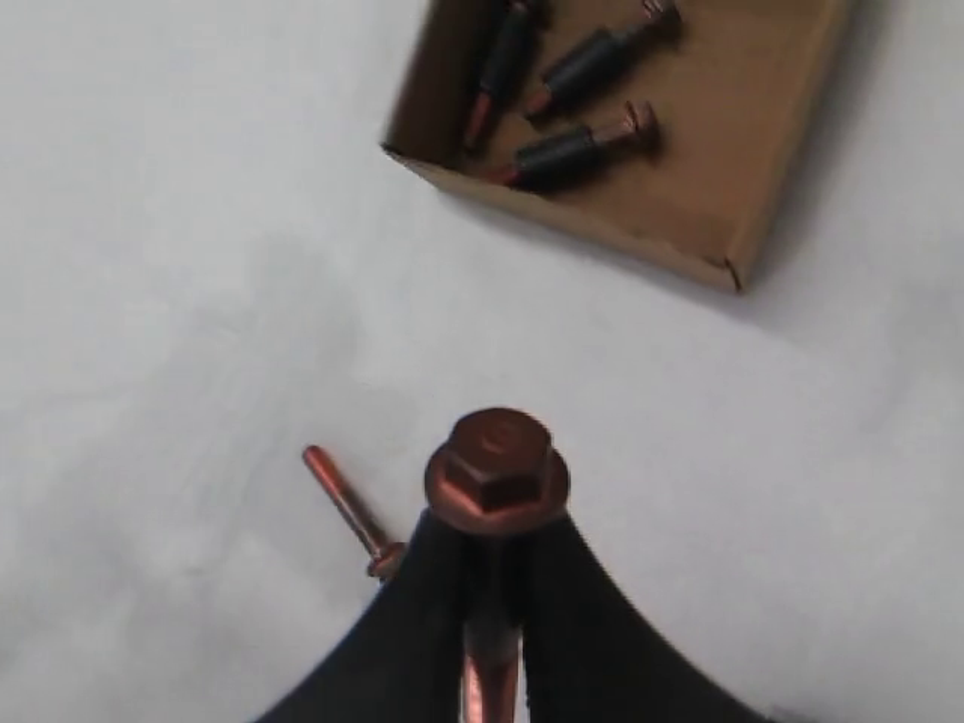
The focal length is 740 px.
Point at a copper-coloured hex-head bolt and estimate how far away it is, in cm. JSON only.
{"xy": [497, 481], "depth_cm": 9.0}
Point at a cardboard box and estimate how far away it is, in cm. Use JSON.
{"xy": [731, 94], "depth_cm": 30.1}
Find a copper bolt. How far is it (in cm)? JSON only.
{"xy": [386, 553], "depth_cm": 32.8}
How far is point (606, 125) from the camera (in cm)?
31.1
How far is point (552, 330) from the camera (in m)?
0.322
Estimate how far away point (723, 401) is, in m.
0.296
